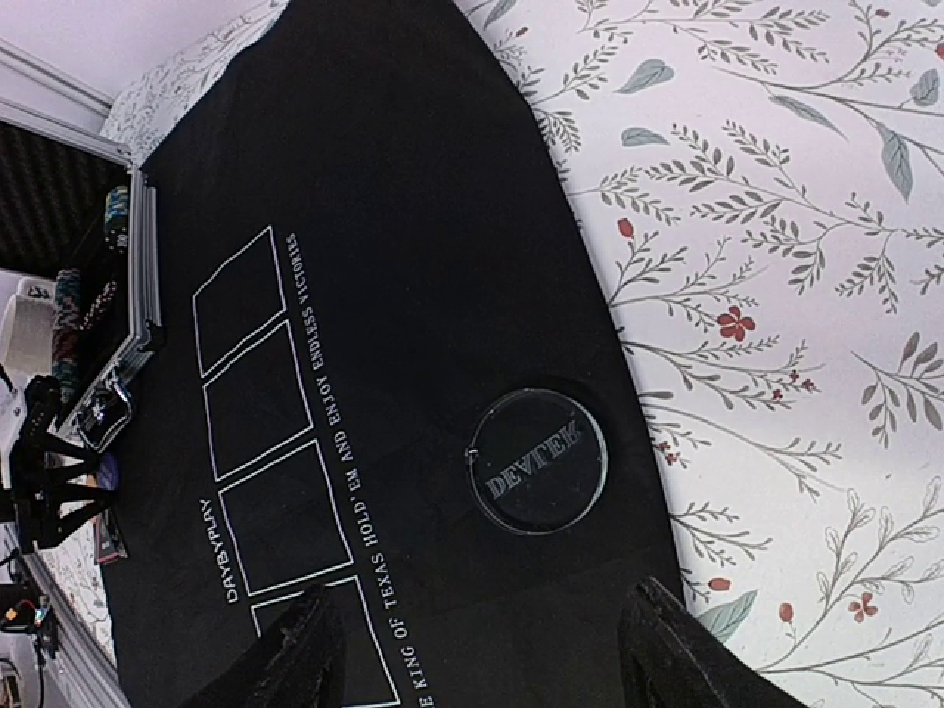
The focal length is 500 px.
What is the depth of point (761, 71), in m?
0.191
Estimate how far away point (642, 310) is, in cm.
19.9
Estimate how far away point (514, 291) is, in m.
0.223
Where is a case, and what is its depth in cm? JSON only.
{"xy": [61, 170], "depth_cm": 36.0}
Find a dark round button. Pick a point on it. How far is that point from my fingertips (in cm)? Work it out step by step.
Where the fingertips would meet: pixel (481, 608), depth ≈ 9.3 cm
Dark round button: pixel (536, 456), depth ≈ 20.0 cm
Ahead = object depth − fingertip depth = 20.0 − 9.3 = 10.7 cm
Right of the fingertips ≈ 2.3 cm
Down from the fingertips ≈ -1.0 cm
Straight-line distance = √(ahead² + right² + down²) = √(10.7² + 2.3² + (-1.0)²) = 11.0 cm
